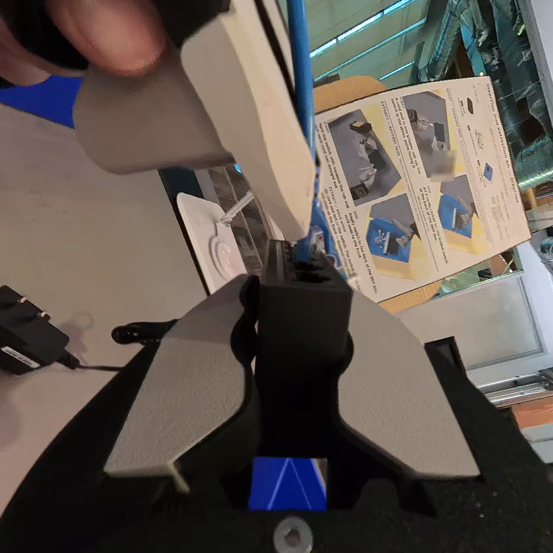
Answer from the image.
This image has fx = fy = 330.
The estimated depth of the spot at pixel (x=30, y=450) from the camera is 22.1 cm.
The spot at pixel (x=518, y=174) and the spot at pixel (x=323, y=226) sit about 453.4 cm from each other.
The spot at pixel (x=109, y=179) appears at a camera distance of 40.5 cm.
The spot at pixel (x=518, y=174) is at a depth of 387.8 cm.
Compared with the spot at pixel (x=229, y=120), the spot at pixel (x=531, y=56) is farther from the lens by 286.2 cm.
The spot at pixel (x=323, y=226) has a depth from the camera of 48.2 cm.
